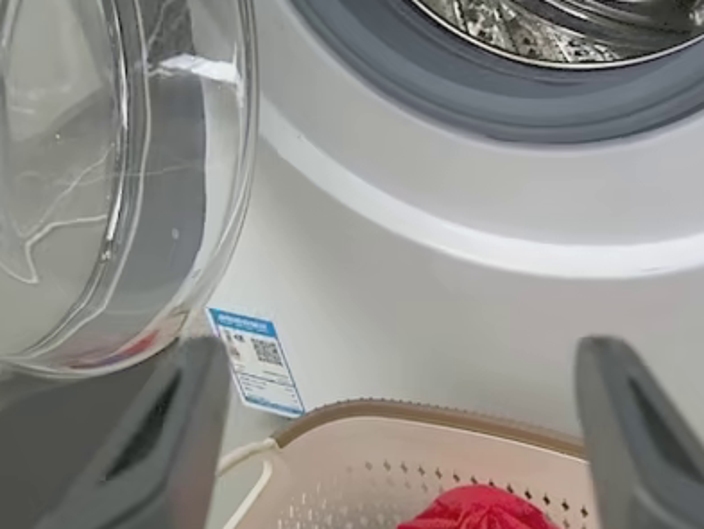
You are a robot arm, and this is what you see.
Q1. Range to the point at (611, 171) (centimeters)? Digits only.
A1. 49.7

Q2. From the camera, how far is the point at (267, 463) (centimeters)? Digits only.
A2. 57.7

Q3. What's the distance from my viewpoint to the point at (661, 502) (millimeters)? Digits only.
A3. 82

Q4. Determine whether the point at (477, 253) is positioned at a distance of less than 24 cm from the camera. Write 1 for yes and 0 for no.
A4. 0

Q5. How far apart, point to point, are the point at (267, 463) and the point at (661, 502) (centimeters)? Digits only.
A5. 51.3

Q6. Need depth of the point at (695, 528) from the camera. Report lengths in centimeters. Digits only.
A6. 7.9

